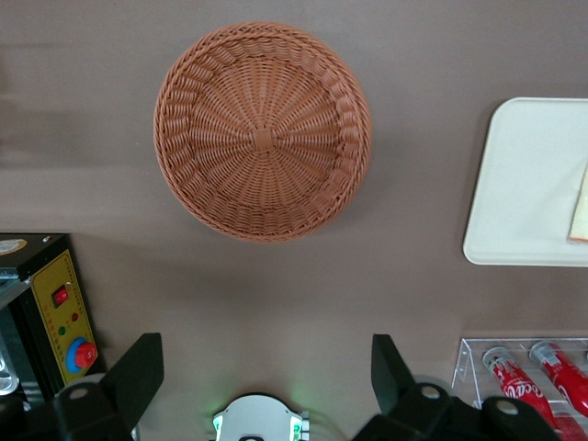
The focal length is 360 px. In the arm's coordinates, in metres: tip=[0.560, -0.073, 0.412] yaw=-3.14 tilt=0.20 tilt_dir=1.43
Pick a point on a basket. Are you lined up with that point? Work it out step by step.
Basket: pixel (263, 129)
Where the gripper would land: (294, 164)
Offset right in the picture ~ -0.045 m
Offset up in the picture ~ 0.053 m
Picture right, in the arm's axes = (cos(yaw), sin(yaw)) = (cos(-3.14), sin(-3.14)) = (-1.000, -0.002)
Picture up, in the arm's axes = (-sin(yaw), cos(yaw)) = (0.002, -1.000)
Move = offset right * picture right + offset up * picture up = -0.045 * (-1.000, -0.002) + 0.053 * (0.002, -1.000) = (0.045, -0.053) m
Goal = tip + move = (0.560, -0.073) + (0.045, -0.053) = (0.605, -0.126) m
Length of the move = sqrt(0.045**2 + (-0.053)**2) = 0.070 m
Lined up (within 0.02 m)? 0.070 >= 0.02, so no
